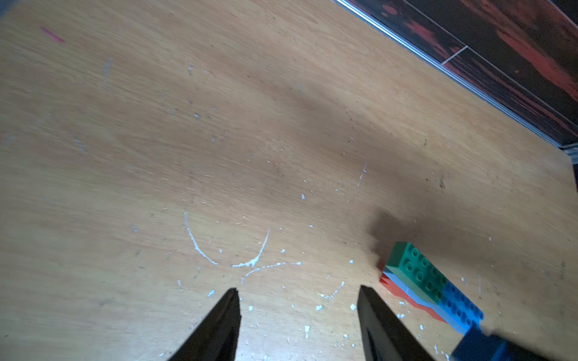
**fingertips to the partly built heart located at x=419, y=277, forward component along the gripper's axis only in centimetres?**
9.0 cm

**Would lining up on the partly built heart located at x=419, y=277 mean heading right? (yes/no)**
Yes

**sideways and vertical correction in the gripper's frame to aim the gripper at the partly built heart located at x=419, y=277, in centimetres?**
13.5 cm to the right; 9.7 cm down

